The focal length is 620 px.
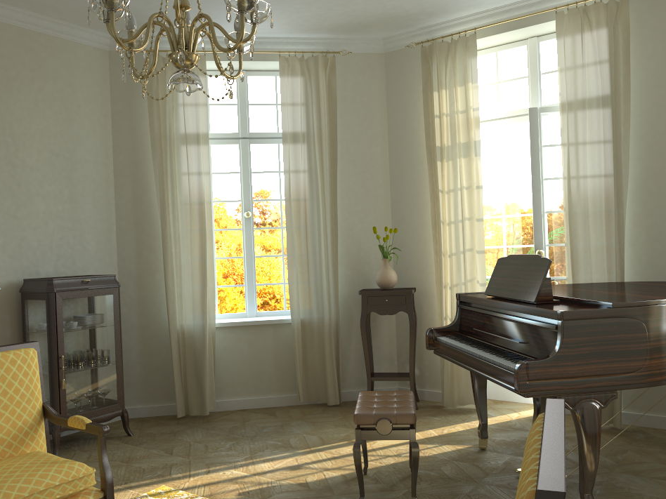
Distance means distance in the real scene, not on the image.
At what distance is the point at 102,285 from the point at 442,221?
304cm

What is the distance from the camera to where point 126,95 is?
591 centimetres

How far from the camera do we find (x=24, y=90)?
5.22 m

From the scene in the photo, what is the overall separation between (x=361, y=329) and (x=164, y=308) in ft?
6.23

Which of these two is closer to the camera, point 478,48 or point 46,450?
point 46,450

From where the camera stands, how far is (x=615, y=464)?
165 inches

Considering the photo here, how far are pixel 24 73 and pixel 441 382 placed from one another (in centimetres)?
456

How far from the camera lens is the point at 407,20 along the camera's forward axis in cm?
576

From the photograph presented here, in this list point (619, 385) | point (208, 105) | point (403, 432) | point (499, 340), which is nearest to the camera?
point (619, 385)

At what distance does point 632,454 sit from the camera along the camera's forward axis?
4.37 m

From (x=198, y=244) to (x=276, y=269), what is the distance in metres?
0.97

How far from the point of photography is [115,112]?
5.90 m

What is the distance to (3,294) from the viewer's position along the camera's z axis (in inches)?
197

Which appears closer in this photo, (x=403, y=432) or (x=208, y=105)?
(x=403, y=432)

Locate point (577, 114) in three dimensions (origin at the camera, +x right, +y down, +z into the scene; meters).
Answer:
(1.98, -1.10, 5.08)

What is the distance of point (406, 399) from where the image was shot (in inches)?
153

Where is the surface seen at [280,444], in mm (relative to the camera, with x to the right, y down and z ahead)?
(-412, 1538, 4892)

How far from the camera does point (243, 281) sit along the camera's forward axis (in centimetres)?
639

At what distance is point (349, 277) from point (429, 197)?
3.67 feet

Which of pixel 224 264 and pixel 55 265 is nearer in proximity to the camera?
pixel 55 265

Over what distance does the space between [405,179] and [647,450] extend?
316cm

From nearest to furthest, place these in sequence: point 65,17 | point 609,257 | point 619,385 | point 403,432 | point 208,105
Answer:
point 619,385, point 403,432, point 609,257, point 65,17, point 208,105

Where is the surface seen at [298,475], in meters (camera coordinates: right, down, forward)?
(-0.24, 1.53, 4.20)
